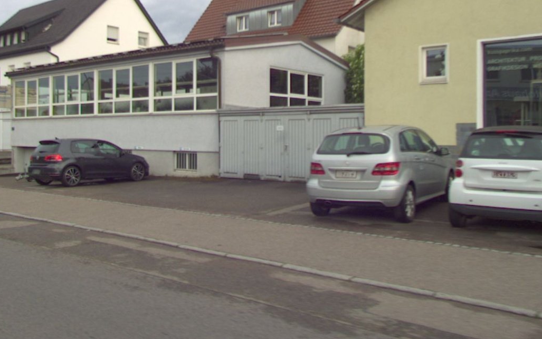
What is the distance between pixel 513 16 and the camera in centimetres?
1169

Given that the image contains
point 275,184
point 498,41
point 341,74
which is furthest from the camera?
point 341,74

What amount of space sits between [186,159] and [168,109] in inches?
78.3

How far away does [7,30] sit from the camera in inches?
1473

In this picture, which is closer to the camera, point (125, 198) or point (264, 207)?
point (264, 207)

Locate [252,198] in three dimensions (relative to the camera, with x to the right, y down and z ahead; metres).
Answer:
(-0.48, 0.68, 12.76)

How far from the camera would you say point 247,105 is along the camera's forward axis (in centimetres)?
1800

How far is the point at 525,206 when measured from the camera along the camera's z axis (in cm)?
783

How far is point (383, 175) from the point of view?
8.68 metres

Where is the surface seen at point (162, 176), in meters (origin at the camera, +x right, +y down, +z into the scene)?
(-3.96, 0.25, 18.94)

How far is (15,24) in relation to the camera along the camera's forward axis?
4165 cm

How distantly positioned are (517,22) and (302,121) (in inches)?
229

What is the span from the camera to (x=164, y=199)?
12.9 metres

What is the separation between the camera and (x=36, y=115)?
2589 cm

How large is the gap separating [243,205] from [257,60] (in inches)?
318

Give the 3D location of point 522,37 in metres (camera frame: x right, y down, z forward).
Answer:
(5.37, -2.76, 11.68)

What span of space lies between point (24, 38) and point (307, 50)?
80.8 ft

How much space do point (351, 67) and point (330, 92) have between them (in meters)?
1.88

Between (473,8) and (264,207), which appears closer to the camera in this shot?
(264,207)

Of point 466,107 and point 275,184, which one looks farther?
point 275,184

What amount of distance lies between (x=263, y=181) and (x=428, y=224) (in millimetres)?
7562

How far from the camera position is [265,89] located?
1886 centimetres

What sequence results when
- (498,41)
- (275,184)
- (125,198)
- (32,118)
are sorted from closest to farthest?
(498,41), (125,198), (275,184), (32,118)
